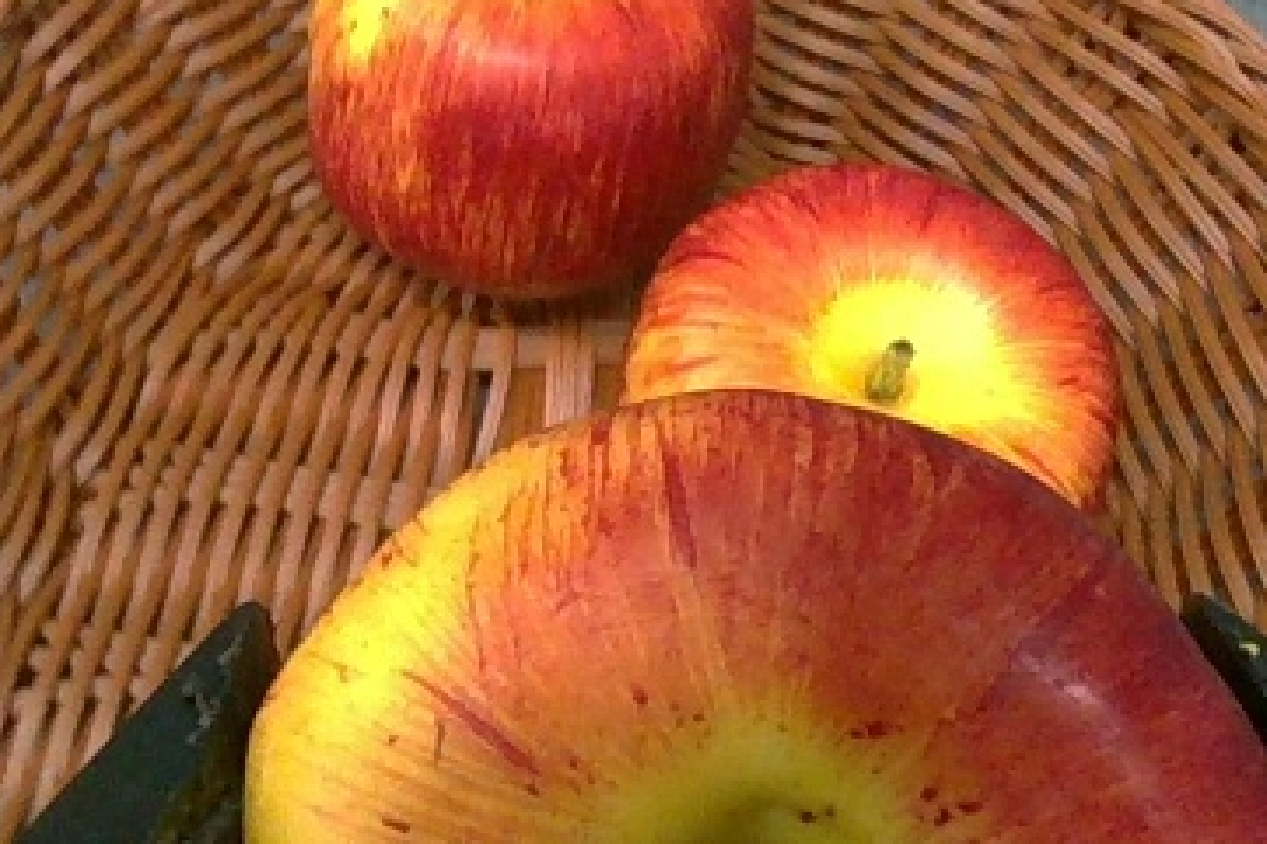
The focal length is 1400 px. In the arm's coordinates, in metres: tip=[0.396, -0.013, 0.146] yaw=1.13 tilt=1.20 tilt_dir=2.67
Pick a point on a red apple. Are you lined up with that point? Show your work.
Red apple: at (750, 625)
Spot straight below the gripper: (694, 623)
Gap right in the image ≈ -0.001 m
Gap up in the image ≈ -0.012 m
Image right, in the arm's axes = (cos(yaw), sin(yaw)) = (cos(1.13), sin(1.13)) = (0.427, 0.904)
Image up, in the arm's axes = (-sin(yaw), cos(yaw)) = (-0.904, 0.427)
Move = gap right × image right + gap up × image up = -0.001 × (0.427, 0.904) + (-0.012) × (-0.904, 0.427) = (0.010, -0.006) m
Target = tip + move = (0.396, -0.013) + (0.010, -0.006) = (0.406, -0.019) m
Distance to move = √(0.010² + (-0.006)²) = 0.012 m
Lined up (within 0.02 m)? 0.012 < 0.02, so yes
